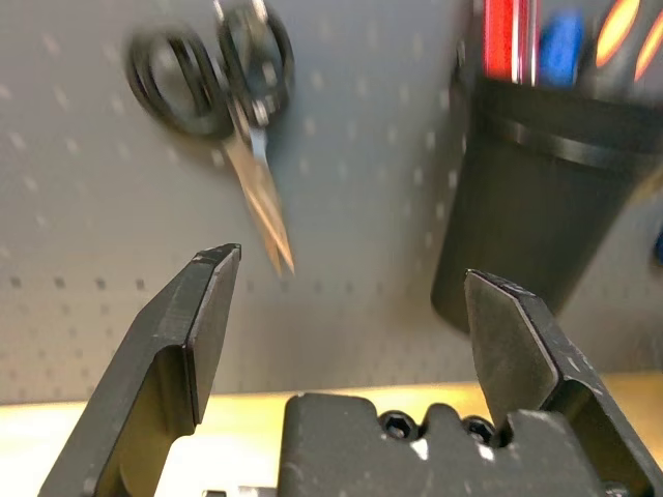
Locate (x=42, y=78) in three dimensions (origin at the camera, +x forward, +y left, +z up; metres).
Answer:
(0.184, 0.130, 0.080)

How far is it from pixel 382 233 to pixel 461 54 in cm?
11.7

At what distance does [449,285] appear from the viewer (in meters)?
0.198

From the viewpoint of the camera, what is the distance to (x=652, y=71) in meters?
0.227

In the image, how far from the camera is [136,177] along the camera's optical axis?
0.221m

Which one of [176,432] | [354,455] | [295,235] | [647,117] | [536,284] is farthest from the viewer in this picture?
[295,235]

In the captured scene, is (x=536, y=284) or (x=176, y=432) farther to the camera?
(x=536, y=284)

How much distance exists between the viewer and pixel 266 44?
167 mm

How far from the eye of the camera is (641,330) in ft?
1.363

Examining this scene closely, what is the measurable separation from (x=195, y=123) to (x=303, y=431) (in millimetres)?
149

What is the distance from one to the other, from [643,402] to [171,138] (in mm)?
510

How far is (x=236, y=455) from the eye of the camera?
0.331 m

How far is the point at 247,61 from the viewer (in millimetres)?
168

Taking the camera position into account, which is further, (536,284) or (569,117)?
(536,284)

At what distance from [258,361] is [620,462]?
0.978ft

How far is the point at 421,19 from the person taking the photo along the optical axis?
194 mm

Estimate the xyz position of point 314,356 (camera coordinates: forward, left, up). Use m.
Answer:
(0.348, 0.012, -0.089)

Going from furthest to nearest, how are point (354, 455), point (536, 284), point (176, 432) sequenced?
point (536, 284) → point (176, 432) → point (354, 455)

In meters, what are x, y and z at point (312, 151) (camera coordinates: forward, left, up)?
(0.229, 0.009, 0.057)

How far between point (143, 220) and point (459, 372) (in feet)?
1.049

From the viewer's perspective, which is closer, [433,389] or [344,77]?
[344,77]

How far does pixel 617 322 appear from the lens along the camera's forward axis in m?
0.397

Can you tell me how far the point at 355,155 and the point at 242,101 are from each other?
3.21 inches
